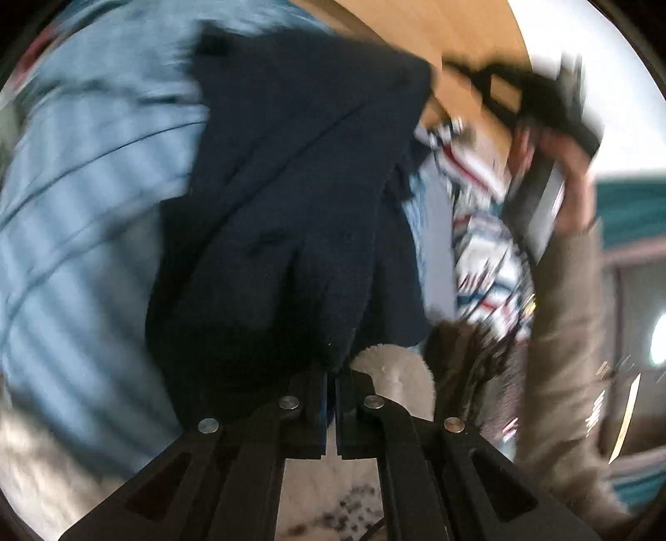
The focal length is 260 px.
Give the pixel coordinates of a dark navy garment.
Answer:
(291, 187)

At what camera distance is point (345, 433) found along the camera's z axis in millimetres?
70

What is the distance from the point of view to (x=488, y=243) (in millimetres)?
708

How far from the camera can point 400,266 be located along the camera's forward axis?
457mm

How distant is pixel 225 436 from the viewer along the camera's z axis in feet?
0.210

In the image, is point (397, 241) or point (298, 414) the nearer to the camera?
point (298, 414)

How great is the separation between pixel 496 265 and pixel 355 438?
0.808m

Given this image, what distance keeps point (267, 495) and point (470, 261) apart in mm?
796

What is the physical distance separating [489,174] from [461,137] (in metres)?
0.147

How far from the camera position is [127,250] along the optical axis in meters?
0.176

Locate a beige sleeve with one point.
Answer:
(570, 312)

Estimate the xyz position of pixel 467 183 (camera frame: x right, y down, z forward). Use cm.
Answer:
(44.0, -31.3, 70.2)

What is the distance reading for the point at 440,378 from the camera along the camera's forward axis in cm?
46.6

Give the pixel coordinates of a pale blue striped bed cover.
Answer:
(83, 208)

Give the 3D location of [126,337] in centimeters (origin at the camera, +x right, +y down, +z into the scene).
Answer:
(-18.1, 5.1, 17.0)

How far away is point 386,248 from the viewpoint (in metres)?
0.437

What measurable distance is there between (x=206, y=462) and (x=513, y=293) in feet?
2.994

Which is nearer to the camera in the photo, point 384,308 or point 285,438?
point 285,438

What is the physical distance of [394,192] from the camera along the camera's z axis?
454mm

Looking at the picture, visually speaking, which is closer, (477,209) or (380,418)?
(380,418)
